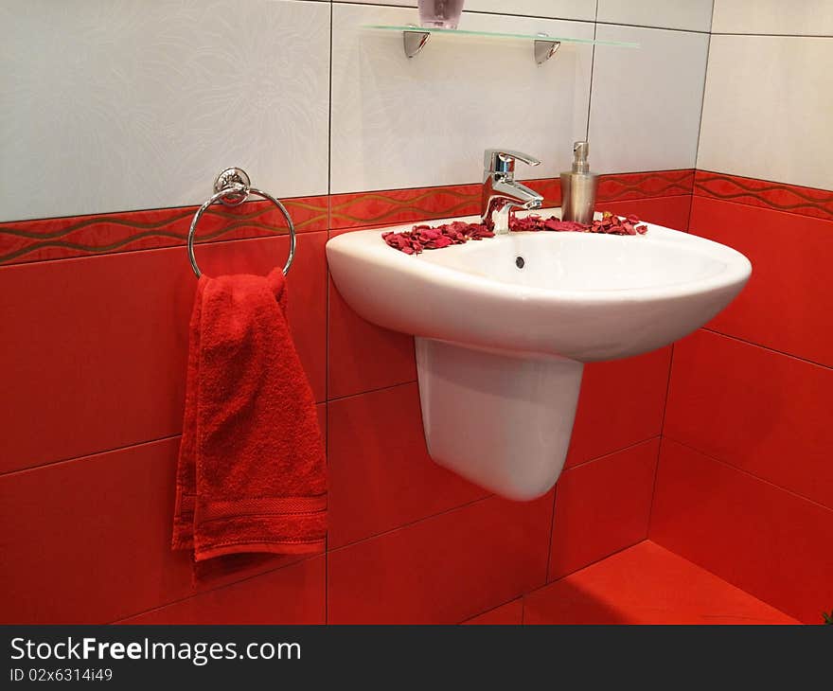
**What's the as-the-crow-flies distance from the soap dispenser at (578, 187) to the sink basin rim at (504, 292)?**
roughly 0.6m

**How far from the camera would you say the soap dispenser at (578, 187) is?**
roughly 2.6m

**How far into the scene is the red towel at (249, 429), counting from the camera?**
roughly 2.2m

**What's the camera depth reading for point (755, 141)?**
roughly 2.8m

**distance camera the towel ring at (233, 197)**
roughly 2.2m

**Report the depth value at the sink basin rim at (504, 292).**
roughly 2.1m

